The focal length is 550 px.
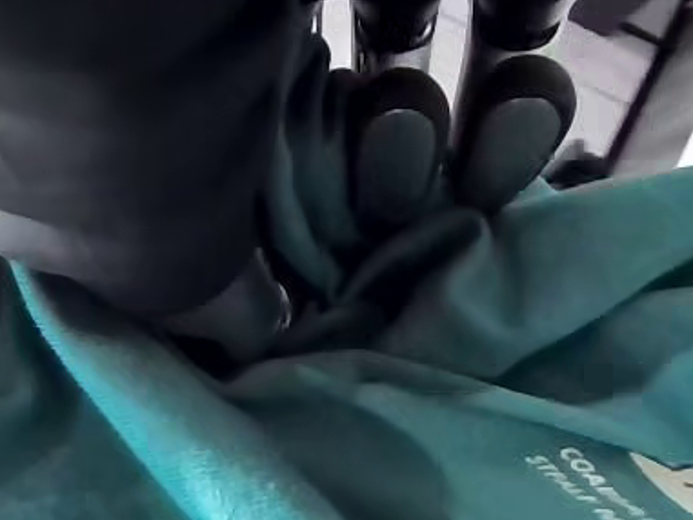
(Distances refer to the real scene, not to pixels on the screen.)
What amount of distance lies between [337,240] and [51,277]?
0.166 feet

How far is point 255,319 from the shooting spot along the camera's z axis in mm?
93

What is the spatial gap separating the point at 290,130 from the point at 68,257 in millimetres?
44

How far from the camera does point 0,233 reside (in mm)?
61

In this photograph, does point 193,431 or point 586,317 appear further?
point 586,317

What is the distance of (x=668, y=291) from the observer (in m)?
0.144

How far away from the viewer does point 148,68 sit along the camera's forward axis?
0.048 metres

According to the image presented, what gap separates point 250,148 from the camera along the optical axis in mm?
61

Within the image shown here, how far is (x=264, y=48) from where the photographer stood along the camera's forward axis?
2.14 inches

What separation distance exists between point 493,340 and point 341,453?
0.153 feet

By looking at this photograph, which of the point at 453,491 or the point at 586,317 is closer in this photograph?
the point at 453,491

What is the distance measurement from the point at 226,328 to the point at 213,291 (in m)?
0.016

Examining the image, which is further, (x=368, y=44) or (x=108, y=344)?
(x=368, y=44)

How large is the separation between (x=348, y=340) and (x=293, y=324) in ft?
0.053

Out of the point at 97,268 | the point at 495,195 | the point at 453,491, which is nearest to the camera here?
the point at 97,268

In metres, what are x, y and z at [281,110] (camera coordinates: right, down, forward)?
(-0.008, -0.019, 0.069)

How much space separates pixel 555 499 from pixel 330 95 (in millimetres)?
82

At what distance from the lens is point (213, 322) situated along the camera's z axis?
0.290 feet

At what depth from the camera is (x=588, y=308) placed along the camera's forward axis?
13.4cm

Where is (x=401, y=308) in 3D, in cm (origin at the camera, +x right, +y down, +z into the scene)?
(1.2, 1.1, 12.3)

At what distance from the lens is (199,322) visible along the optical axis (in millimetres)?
87

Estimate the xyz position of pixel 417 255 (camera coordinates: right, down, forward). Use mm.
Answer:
(15, -1, 121)

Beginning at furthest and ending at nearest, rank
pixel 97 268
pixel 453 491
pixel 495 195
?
pixel 495 195
pixel 453 491
pixel 97 268
